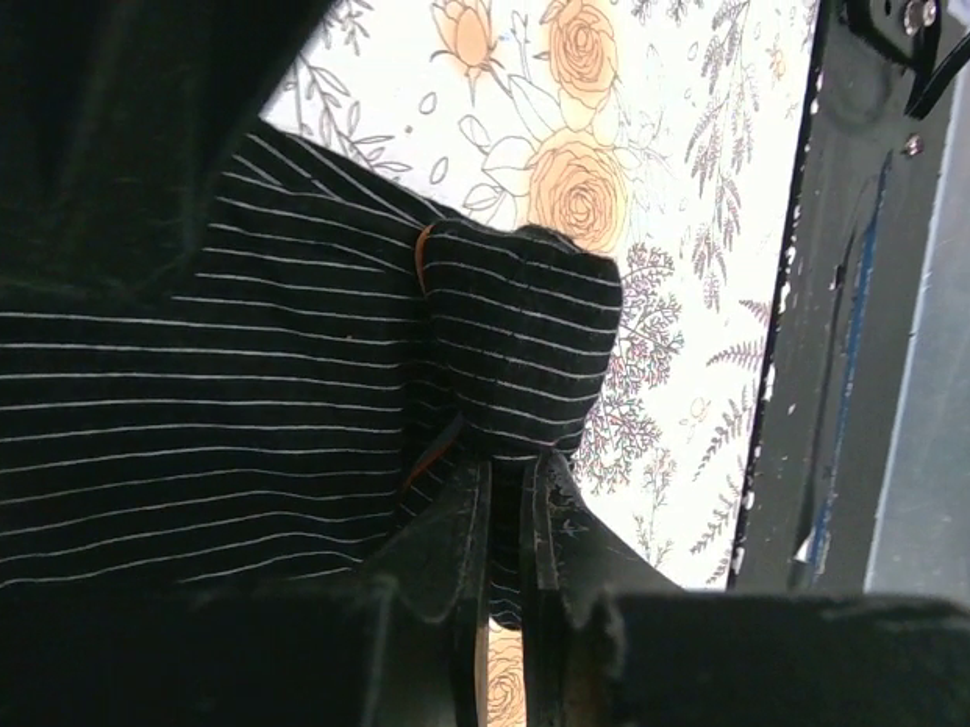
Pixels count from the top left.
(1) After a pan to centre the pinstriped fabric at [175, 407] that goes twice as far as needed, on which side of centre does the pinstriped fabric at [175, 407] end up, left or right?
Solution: right
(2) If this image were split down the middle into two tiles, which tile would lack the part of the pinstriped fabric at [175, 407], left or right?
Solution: right
